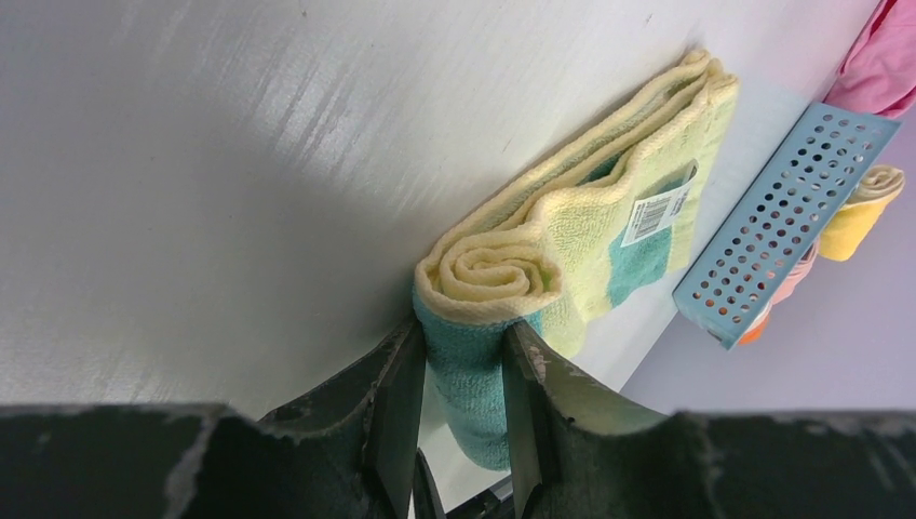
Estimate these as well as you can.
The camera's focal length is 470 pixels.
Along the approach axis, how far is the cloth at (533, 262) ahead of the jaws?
0.01m
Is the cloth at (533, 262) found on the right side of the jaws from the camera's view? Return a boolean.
true
